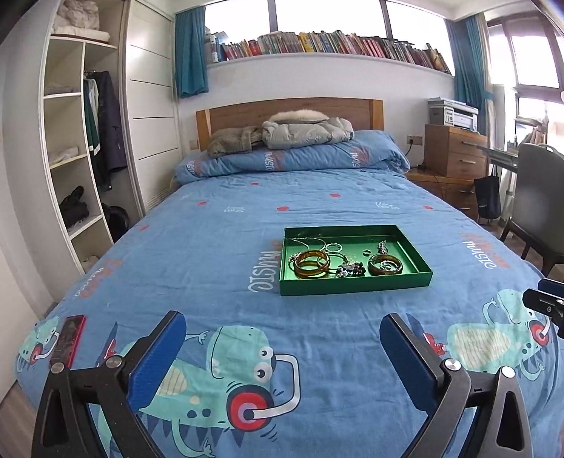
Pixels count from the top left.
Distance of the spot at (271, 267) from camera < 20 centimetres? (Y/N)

N.

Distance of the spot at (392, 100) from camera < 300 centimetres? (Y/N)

Y.

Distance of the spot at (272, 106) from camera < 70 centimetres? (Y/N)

N.

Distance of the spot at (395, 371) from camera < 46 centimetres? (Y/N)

Y.

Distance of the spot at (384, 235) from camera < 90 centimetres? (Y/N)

Y.

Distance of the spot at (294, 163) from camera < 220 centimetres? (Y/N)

Y.

